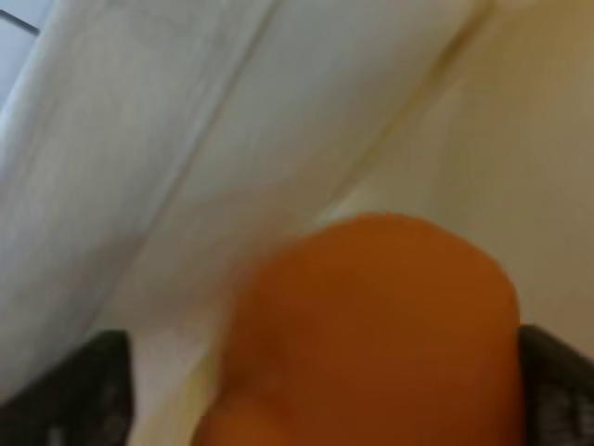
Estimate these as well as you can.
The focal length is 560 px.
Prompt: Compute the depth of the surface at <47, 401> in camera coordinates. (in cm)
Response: 8.8 centimetres from the camera.

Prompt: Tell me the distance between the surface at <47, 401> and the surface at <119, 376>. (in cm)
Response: Looks like 2.2 centimetres.

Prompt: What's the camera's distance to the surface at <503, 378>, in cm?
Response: Roughly 10.6 centimetres.

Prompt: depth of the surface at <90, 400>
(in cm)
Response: Roughly 9.7 centimetres.

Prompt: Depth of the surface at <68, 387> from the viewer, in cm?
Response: I'd say 9.2 centimetres.

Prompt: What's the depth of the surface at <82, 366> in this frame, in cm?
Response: 9.9 centimetres.

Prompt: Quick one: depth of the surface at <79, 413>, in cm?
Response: Its depth is about 9.3 centimetres.

